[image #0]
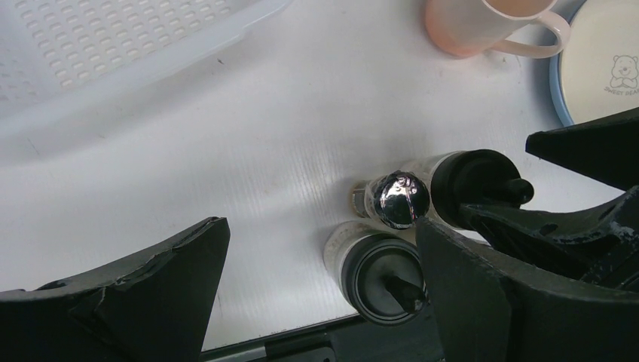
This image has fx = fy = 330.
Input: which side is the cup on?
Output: right
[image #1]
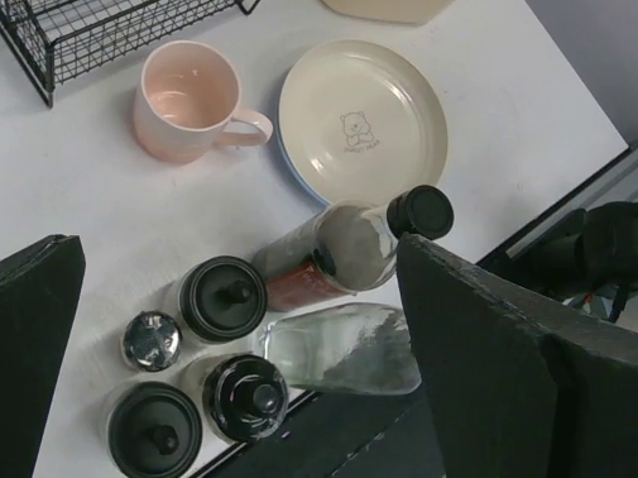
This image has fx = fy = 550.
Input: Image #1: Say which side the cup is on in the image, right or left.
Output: left
